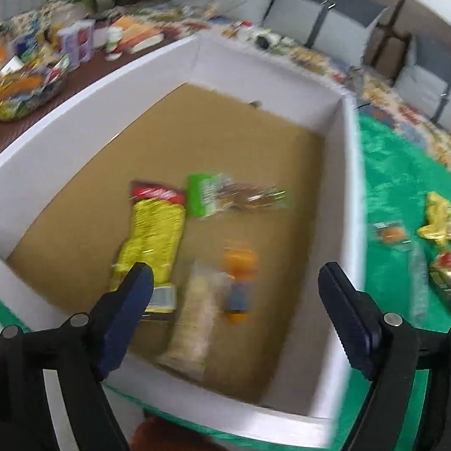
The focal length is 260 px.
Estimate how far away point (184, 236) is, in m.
0.278
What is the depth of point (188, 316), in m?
0.212
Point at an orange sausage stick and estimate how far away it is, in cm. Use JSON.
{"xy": [240, 285], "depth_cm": 25.4}
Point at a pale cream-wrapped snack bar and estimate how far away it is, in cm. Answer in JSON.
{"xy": [195, 324], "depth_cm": 20.7}
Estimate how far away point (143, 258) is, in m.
0.237
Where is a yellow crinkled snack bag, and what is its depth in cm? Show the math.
Location: (152, 240)
Endpoints: (128, 235), (180, 242)
Size in the image = √((180 − 128)² + (242 − 235)²) = 52 px
True size ≈ 5.4 cm
Distance = focal length × true size ÷ size in the image = 260 × 5.4 ÷ 52 = 27.0 cm
